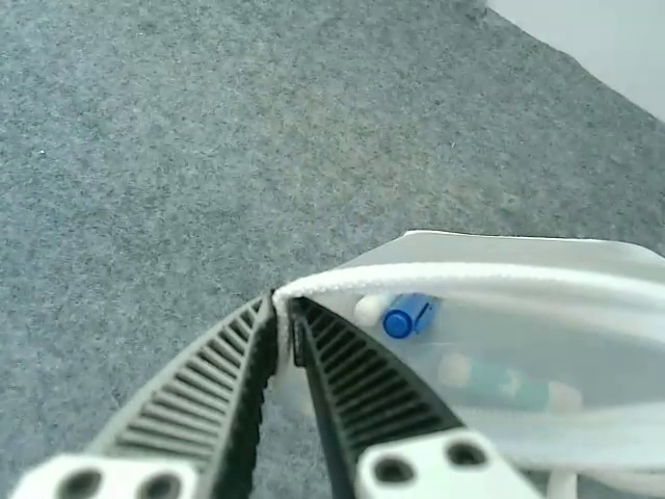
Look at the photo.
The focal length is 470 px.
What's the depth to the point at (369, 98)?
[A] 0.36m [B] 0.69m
A
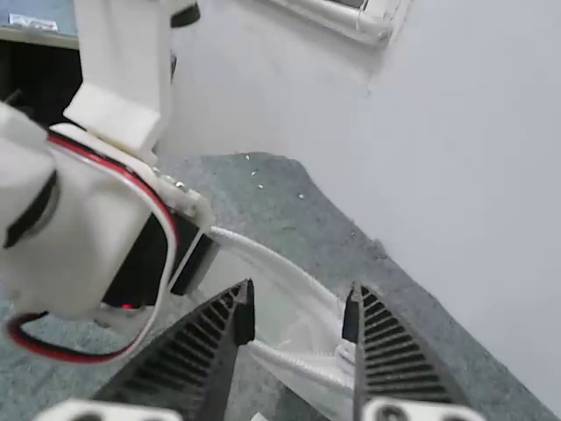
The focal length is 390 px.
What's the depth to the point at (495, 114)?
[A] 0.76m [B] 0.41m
B
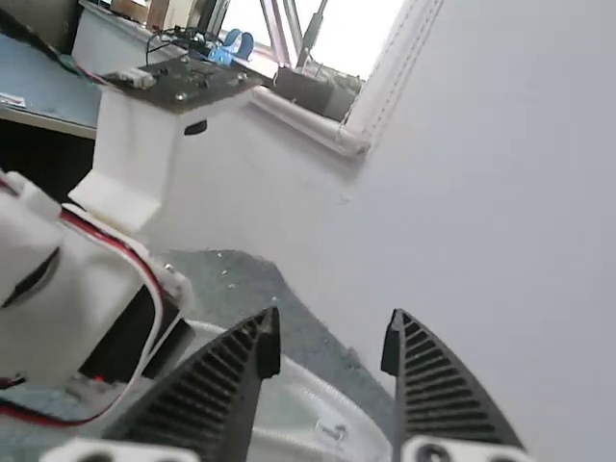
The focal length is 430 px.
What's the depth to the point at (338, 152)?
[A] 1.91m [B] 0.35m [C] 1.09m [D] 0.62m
D
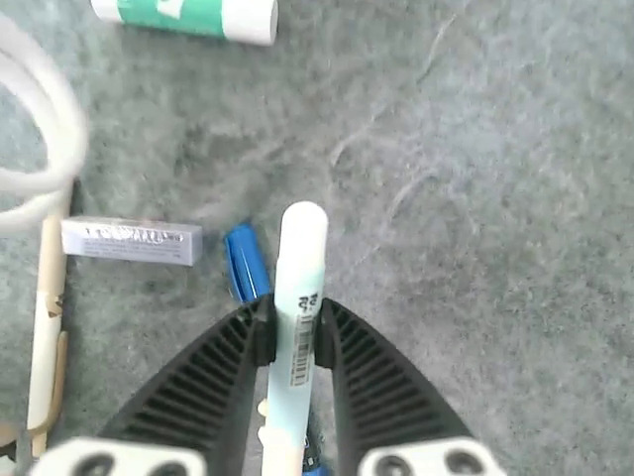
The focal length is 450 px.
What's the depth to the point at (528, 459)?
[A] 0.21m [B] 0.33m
A
